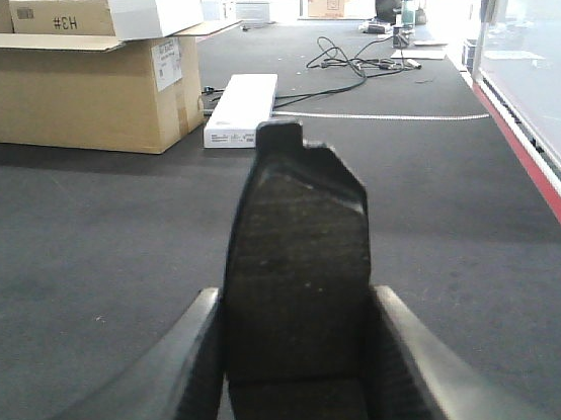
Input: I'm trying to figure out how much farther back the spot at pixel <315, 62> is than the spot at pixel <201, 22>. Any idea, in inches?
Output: 34.8 inches
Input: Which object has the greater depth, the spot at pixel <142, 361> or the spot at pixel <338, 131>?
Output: the spot at pixel <338, 131>
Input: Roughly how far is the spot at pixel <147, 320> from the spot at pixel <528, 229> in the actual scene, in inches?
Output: 22.2 inches
